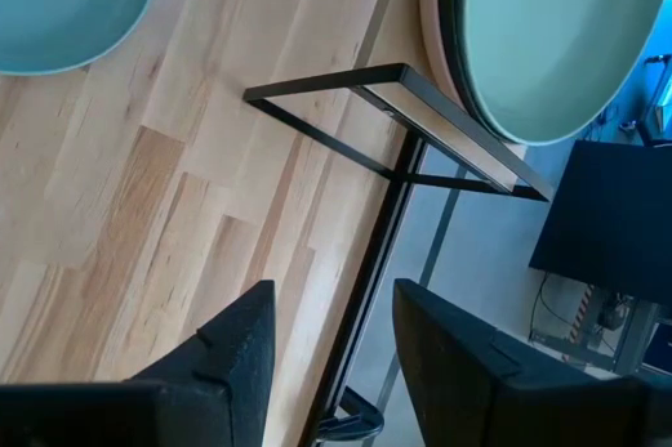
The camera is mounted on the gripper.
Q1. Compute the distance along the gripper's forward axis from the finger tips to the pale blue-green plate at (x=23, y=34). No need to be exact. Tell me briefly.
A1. About 192 millimeters, forward only.

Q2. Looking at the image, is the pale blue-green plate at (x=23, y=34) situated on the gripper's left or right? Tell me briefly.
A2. The answer is left.

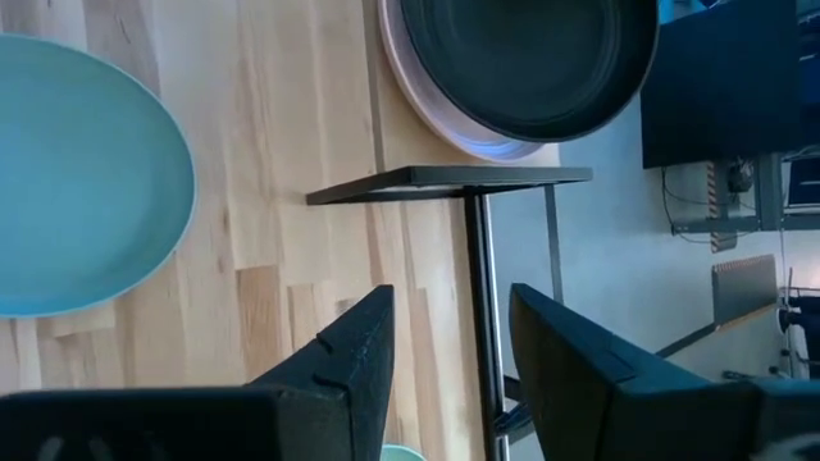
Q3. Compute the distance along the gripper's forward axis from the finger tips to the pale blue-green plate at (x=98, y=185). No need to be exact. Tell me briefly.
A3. About 202 millimeters, forward only.

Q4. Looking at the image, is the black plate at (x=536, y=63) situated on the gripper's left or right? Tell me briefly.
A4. The answer is right.

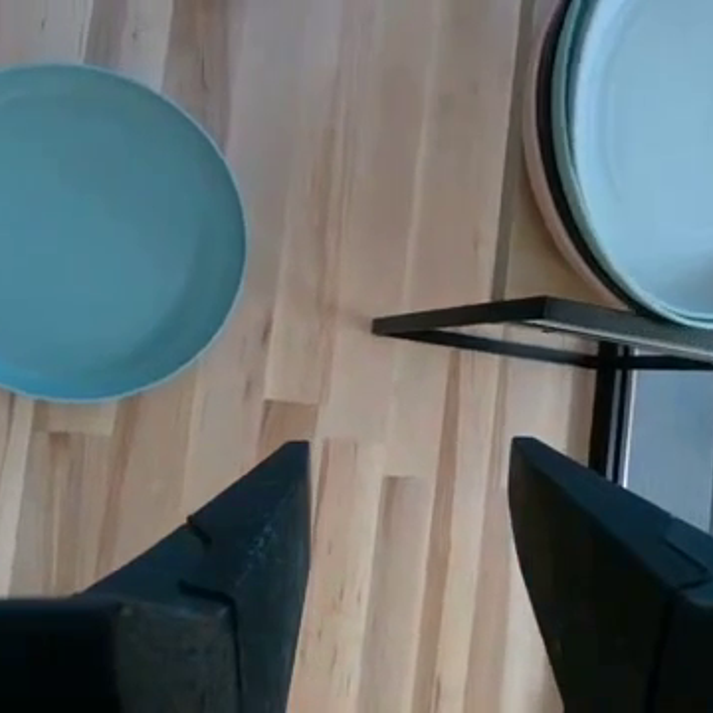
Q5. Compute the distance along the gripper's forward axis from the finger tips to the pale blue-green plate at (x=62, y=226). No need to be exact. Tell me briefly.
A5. About 271 millimeters, forward only.

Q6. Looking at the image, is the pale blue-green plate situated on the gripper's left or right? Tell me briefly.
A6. The answer is left.

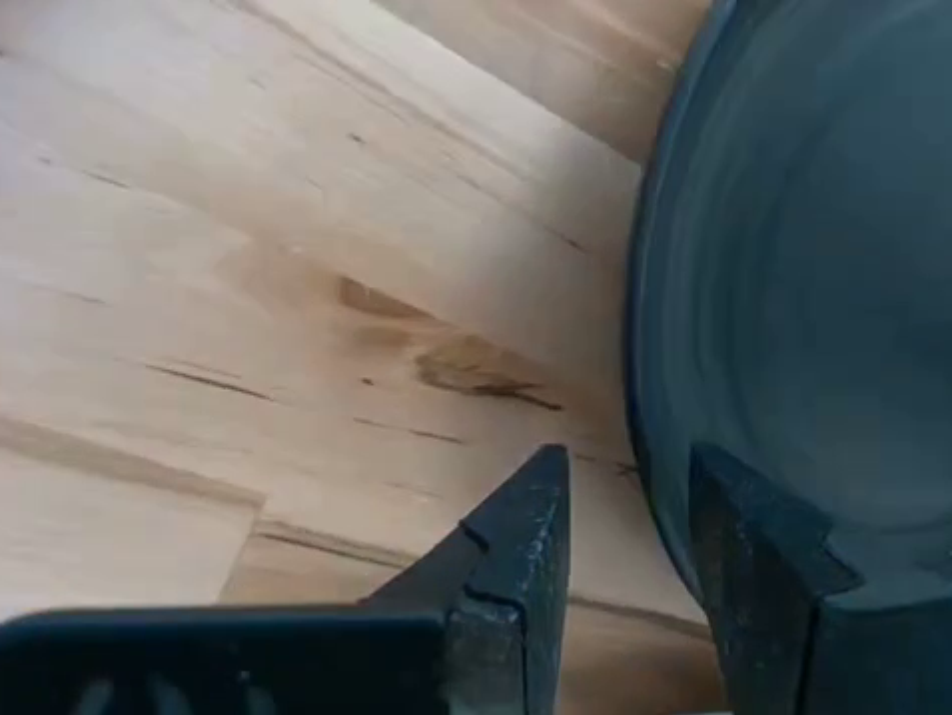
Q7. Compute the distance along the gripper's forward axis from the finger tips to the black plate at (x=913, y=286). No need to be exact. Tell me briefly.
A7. About 53 millimeters, forward only.

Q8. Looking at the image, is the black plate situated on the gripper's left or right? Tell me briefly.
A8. The answer is right.

